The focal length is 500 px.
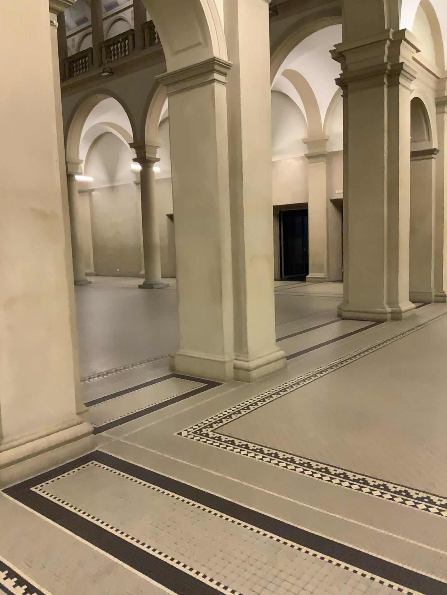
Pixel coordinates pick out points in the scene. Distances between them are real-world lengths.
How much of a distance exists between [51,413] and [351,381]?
2.88 meters

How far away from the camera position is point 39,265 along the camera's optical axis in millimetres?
3260

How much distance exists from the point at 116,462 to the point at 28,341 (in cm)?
99

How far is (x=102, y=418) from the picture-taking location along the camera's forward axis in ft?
13.3

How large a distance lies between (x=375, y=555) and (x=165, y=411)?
7.61ft

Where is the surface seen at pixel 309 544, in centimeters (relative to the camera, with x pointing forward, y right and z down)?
(236, 41, 121)

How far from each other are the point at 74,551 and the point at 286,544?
1014 millimetres

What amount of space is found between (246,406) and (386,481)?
158 centimetres

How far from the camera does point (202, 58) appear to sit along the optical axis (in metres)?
4.90

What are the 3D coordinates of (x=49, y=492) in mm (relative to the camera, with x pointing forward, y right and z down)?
(2916, -1021, 1188)

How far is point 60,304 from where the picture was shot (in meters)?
3.39

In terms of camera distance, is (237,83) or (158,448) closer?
(158,448)

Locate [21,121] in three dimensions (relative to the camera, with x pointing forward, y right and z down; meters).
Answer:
(3.12, -1.27, -1.07)

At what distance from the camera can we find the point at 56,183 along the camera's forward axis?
333 centimetres

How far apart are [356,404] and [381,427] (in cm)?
53

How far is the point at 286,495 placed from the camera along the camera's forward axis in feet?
9.23

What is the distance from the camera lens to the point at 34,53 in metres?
3.17

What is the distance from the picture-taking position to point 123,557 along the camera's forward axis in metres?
2.30

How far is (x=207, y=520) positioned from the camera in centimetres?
259
